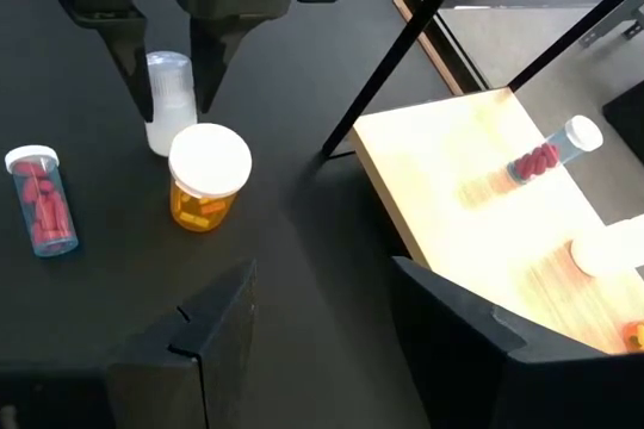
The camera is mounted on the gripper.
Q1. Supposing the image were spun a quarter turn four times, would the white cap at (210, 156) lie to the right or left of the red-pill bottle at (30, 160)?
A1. right

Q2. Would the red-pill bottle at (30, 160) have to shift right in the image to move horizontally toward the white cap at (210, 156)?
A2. yes

